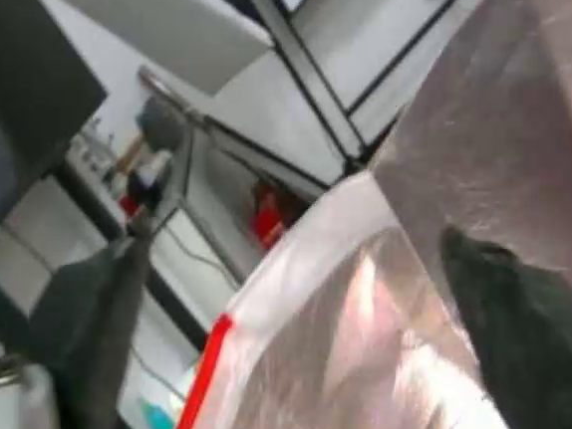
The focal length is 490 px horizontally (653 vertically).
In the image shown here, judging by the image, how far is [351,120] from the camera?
2.95 meters

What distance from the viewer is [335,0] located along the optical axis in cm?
277.3

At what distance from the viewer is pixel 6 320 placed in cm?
72.9

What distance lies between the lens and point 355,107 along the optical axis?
115.71 inches

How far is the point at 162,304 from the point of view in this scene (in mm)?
1345

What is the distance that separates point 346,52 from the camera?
286.0 cm

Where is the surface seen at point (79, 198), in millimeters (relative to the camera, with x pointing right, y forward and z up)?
(-534, 1220, 31)

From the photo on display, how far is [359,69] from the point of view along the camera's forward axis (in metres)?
2.90

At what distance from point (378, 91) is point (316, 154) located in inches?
17.78

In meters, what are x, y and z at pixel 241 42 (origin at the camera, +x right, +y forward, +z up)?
(-0.144, 1.564, 0.409)

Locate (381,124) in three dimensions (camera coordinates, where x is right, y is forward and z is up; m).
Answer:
(0.561, 2.969, 0.397)

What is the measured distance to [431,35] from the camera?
2.88 m

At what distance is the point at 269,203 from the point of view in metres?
2.86
